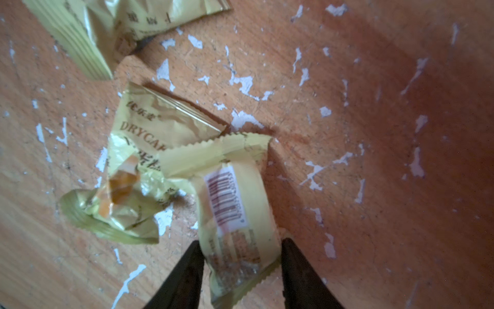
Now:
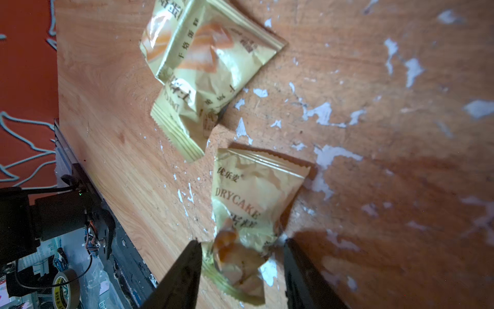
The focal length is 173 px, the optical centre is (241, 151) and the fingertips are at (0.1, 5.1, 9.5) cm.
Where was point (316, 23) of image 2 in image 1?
[259, 6]
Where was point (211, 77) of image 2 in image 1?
out of view
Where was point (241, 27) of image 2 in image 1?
out of view
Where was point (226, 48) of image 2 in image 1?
out of view
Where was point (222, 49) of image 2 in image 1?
out of view
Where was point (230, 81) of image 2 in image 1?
[169, 9]
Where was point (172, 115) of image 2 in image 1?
[70, 3]
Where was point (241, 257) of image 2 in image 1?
[138, 202]
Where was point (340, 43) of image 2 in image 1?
[271, 34]
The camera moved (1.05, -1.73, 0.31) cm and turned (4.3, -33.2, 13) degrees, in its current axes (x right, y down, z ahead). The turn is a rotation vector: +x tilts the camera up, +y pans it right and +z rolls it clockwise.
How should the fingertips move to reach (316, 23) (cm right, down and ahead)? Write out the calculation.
Match in image 1: (259, 6)
Lens distortion: small
Corrected for the turn = (259, 6) rotated by (-4.3, 33.2, -13) degrees = (333, -11)
Parallax in y = -11 - 23 = -34 px
Pixels from centre = -11 - 151 = -162 px
Depth = (focal length · move down - pixels from centre · move ahead) / parallax = (173 · (-1.73) - (-162) · 0.31) / (-34) = (-299.29 - (-50.22)) / (-34) = -249.07 / (-34) = 7.3 cm
Right of the camera ≈ 3.2 cm
Down from the camera ≈ -5.0 cm
Offset = (right, down, depth) - fingertips = (3.2, -5.0, 7.3) - (0.1, 5.1, 9.5) = (3.1, -10.1, -2.2) cm
Between the fingers? no
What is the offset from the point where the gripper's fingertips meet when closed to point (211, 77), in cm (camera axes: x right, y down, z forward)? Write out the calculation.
Match in image 1: out of view, so can't triangulate
Depth by eye ≈ 8.7 cm
Right of the camera ≈ -1.5 cm
Down from the camera ≈ -3.4 cm
Offset = (right, down, depth) - fingertips = (-1.5, -3.4, 8.7) - (0.1, 5.1, 9.5) = (-1.6, -8.5, -0.8) cm
Between the fingers? no
